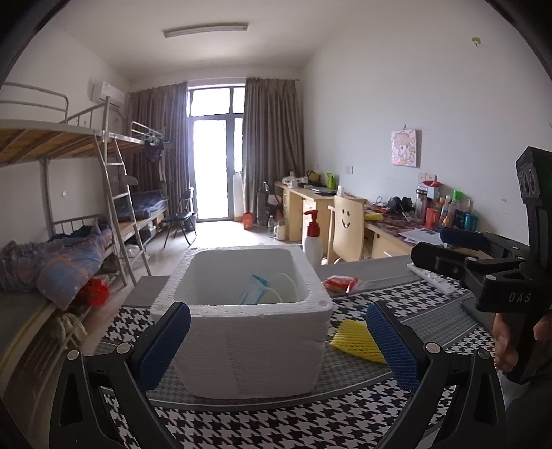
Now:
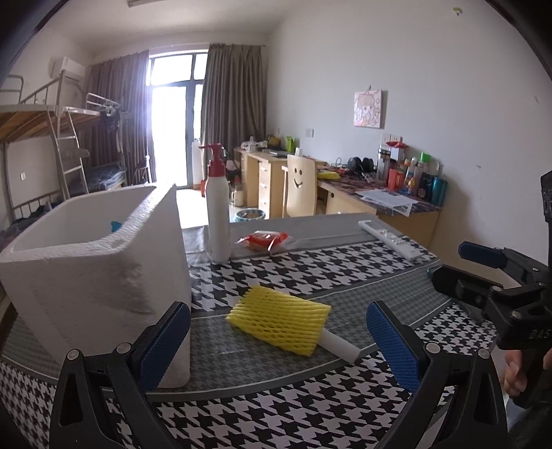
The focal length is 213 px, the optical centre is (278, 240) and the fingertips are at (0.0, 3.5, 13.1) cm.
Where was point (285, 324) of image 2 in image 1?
[371, 344]
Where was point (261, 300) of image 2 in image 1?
[353, 329]
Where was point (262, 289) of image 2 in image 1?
[349, 322]
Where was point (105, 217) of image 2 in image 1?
[245, 270]
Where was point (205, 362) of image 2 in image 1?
[321, 374]
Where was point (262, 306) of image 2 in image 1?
[354, 333]
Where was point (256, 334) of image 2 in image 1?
[352, 352]
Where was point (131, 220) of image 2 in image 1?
[313, 285]
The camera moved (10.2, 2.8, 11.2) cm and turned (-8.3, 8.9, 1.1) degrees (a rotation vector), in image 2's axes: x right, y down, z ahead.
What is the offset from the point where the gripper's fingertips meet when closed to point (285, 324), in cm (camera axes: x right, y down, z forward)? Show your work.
Match in image 1: (371, 344)
Lens distortion: too large to triangulate
Estimated depth ≈ 23.0 cm
Right of the camera ≈ 0.8 cm
Down from the camera ≈ 9.6 cm
Offset = (right, down, depth) − fingertips = (0.8, 9.6, 23.0) − (0.0, 3.5, 13.1) = (0.8, 6.1, 9.9) cm
Would closing now pinch that exact spot? no
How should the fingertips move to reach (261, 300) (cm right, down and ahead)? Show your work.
Match in image 1: (353, 329)
Lens distortion: too large to triangulate
Estimated depth ≈ 26.1 cm
Right of the camera = (x − centre x) × depth / focal length = (261 − 278) × 26.1 / 213 = -2.1 cm
Down from the camera = (y − centre y) × depth / focal length = (300 − 240) × 26.1 / 213 = 7.4 cm
Offset = (right, down, depth) − fingertips = (-2.1, 7.4, 26.1) − (0.0, 3.5, 13.1) = (-2.1, 3.9, 13.0) cm
Would closing now pinch that exact spot? no
